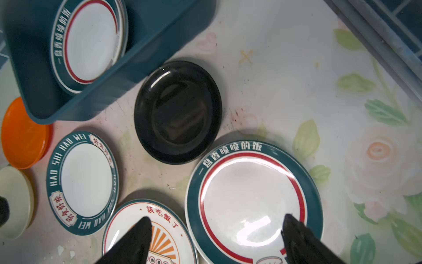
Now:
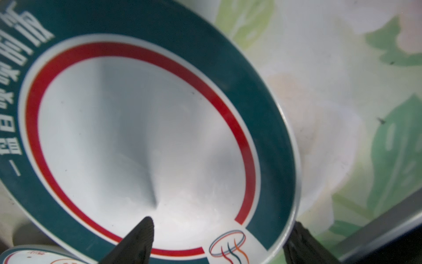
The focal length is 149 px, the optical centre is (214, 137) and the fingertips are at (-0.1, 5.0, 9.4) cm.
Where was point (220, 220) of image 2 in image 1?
[270, 248]
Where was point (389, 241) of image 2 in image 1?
out of view
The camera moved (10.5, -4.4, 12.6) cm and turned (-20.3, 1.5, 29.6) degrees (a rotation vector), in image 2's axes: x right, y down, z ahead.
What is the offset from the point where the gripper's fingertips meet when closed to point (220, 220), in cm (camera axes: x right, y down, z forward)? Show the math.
Match in image 1: (270, 248)
Lens distortion: small, but non-square pixels can throw off triangulation
Estimated depth ~ 10.5 cm
Right of the camera ~ 0.4 cm
Down from the camera ~ 5.5 cm
Offset = (right, down, depth) - fingertips = (0.4, 5.5, 10.5) - (-0.1, 5.0, 9.4) = (0.5, 0.5, 1.1) cm
Between the fingers? maybe
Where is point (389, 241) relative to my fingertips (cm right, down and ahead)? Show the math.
Match in image 1: out of view, so can't triangulate
Estimated depth ~ 9.7 cm
Right of the camera ~ 11.5 cm
Down from the camera ~ 6.3 cm
Offset = (right, down, depth) - fingertips = (11.5, 6.3, 9.7) - (-0.1, 5.0, 9.4) = (11.6, 1.3, 0.3) cm
Between the fingers? no
